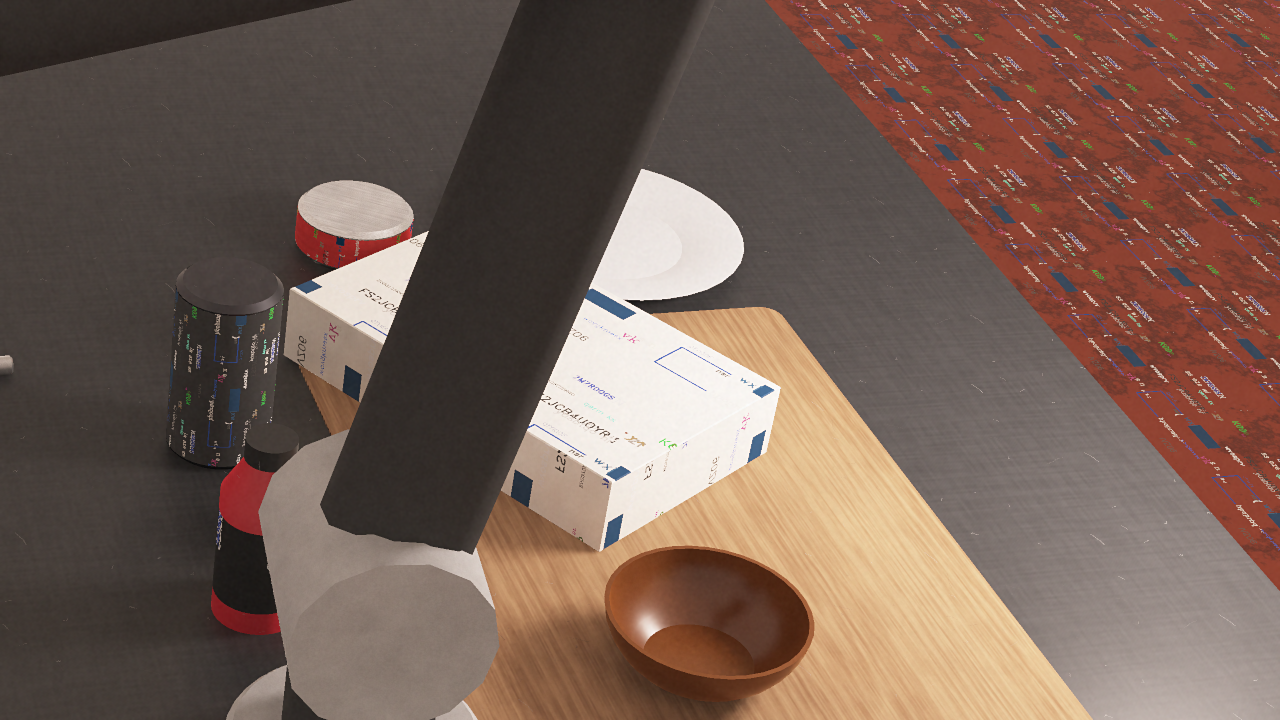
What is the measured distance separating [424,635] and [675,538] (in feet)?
1.24

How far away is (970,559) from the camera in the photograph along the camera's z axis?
158.0 cm

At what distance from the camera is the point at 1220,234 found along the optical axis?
373.0 centimetres

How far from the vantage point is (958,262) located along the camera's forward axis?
1927 mm

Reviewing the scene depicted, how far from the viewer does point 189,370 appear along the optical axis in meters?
1.50

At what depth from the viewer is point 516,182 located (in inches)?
42.97

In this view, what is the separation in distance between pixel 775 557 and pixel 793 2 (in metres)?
2.81

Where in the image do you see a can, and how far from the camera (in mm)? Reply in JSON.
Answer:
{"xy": [350, 222], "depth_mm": 1757}

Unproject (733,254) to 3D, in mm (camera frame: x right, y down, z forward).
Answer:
(71, -81, 1849)

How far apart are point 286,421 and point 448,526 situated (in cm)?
43.5

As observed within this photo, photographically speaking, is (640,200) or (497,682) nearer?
(497,682)

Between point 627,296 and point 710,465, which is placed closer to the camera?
point 710,465

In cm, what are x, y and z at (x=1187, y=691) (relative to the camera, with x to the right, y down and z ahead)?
(33.8, 20.5, 149.7)

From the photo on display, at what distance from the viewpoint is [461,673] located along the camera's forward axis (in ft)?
3.97

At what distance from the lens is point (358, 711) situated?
3.960 ft

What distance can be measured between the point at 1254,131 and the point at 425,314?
318.0cm

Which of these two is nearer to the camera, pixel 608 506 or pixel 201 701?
pixel 201 701

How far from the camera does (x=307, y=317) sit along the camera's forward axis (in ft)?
5.33
